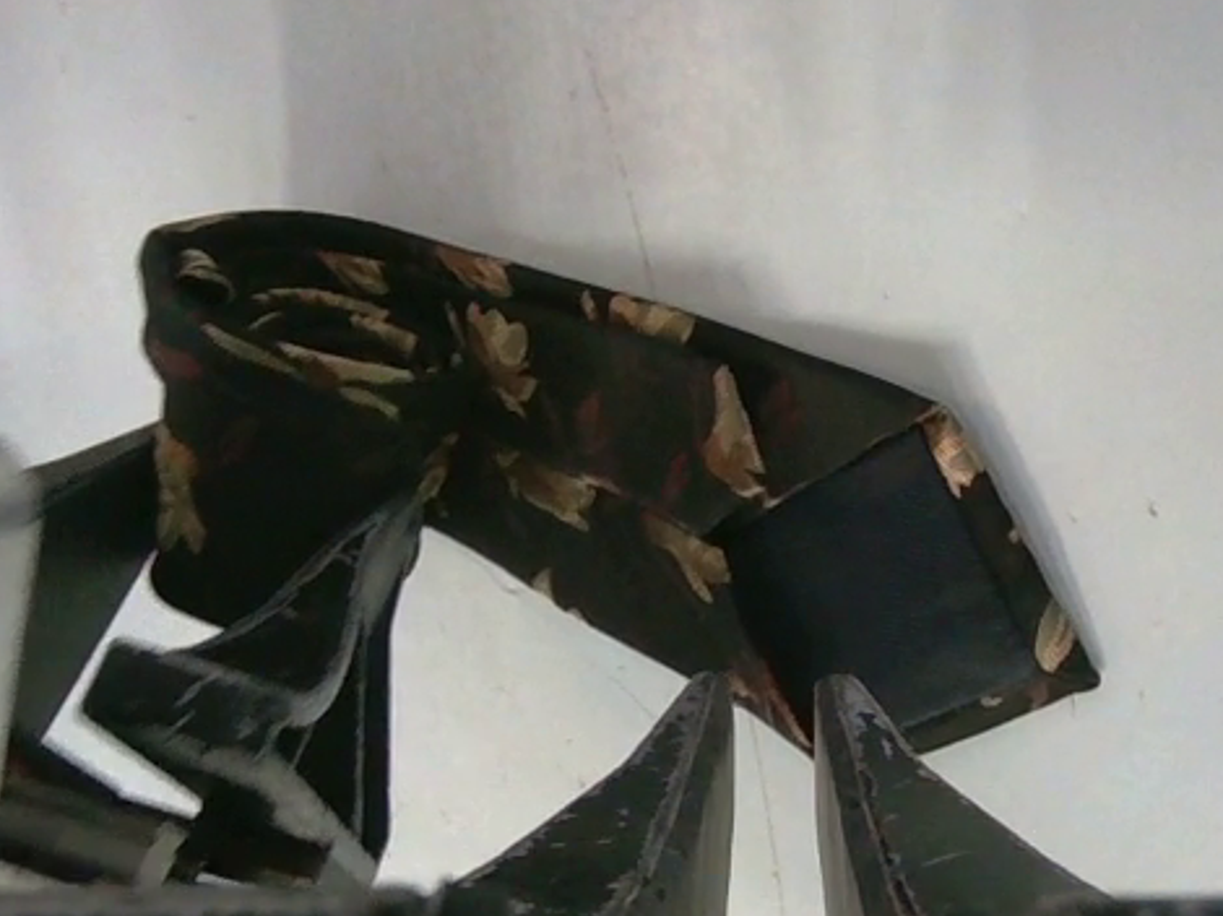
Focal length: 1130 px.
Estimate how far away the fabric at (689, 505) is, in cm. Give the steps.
Actual size: about 16.4 cm
Endpoints: (165, 396), (1041, 579)
Size in pixels = sqrt((1041 - 165)^2 + (579 - 396)^2) = 895 px
Depth = focal length * actual size / size in pixels = 1130 * 16.4 / 895 = 20.7 cm
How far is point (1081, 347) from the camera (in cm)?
19.0
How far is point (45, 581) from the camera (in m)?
0.195
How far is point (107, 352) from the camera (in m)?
0.337
